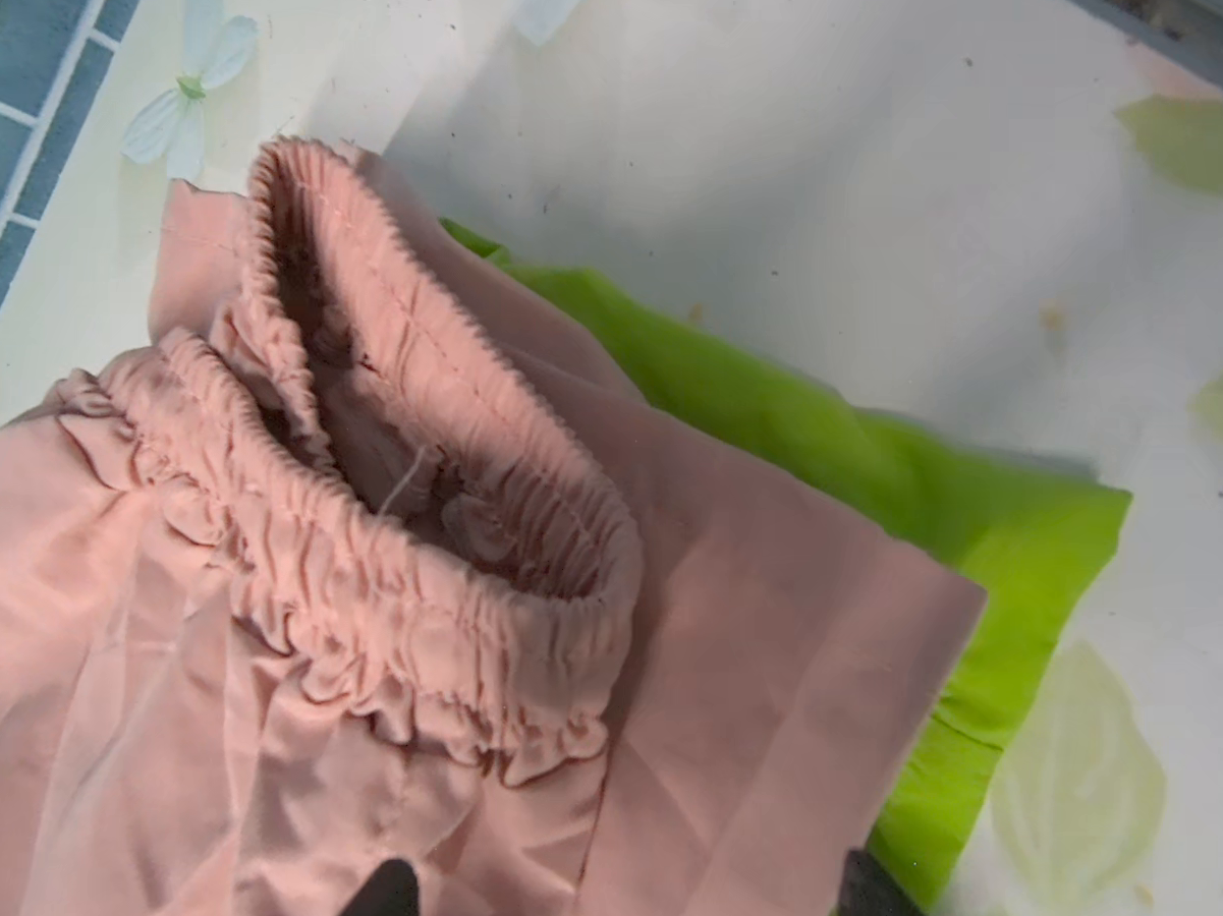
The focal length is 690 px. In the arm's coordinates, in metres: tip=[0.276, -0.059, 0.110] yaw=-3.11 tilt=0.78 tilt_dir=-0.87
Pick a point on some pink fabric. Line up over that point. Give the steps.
Pink fabric: pixel (371, 598)
Spot straight below the gripper: (706, 814)
Error right in the picture: about -0.053 m
Error up in the picture: about 0.037 m
Picture right, in the arm's axes = (cos(yaw), sin(yaw)) = (cos(-3.11), sin(-3.11)) = (-1.000, -0.032)
Picture up, in the arm's axes = (-sin(yaw), cos(yaw)) = (0.032, -1.000)
Move = error right * picture right + error up * picture up = -0.053 * (-1.000, -0.032) + 0.037 * (0.032, -1.000) = (0.054, -0.035) m
Target = tip + move = (0.276, -0.059) + (0.054, -0.035) = (0.330, -0.094) m
Length of the move = sqrt(0.054^2 + (-0.035)^2) = 0.064 m
Lined up before the move (within 0.02 m)? 0.064 >= 0.02, so no
